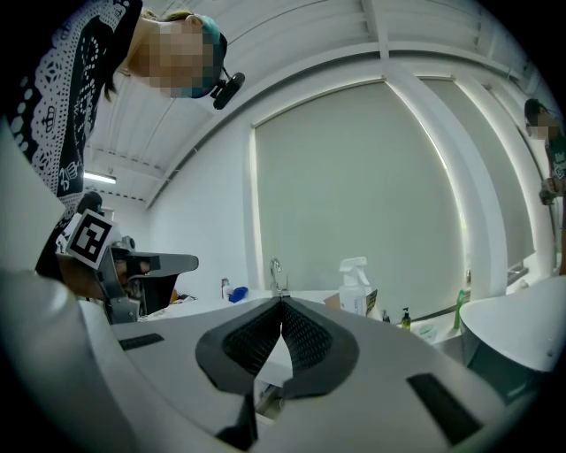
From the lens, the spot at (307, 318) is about 2.9 inches away.
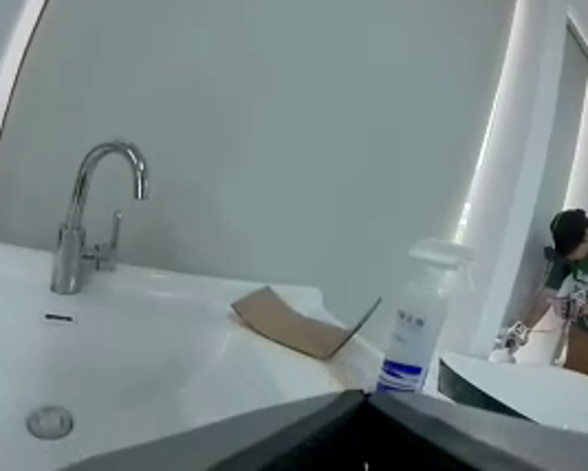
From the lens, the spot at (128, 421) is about 16.0 inches away.
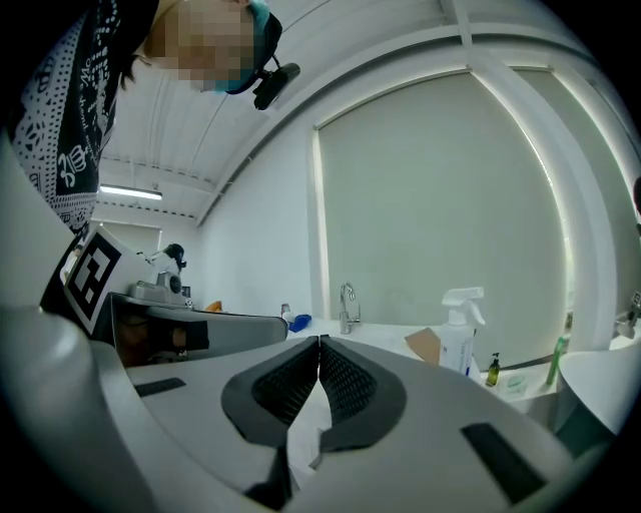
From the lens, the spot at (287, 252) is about 42.4 inches away.
